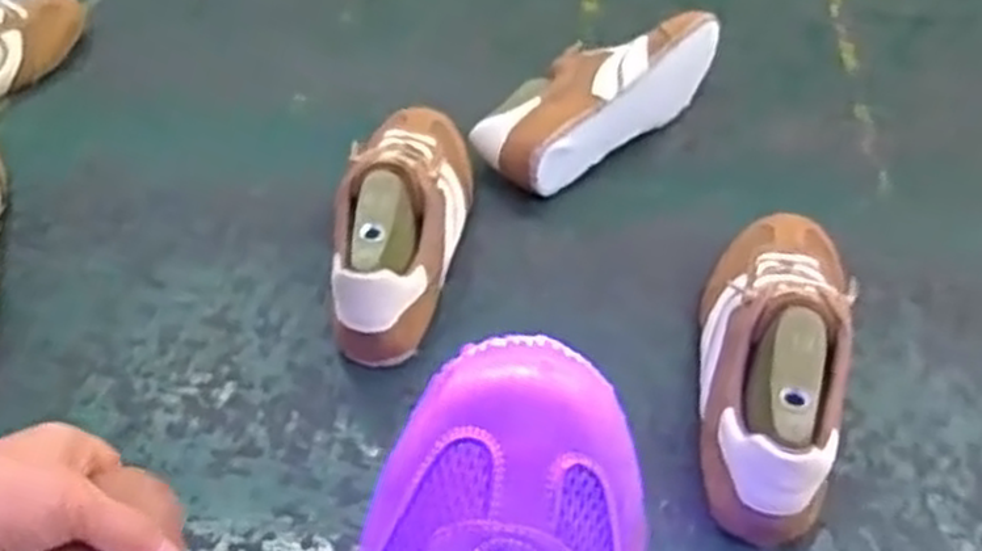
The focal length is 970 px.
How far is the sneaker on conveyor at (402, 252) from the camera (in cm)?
70.9
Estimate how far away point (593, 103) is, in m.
0.800
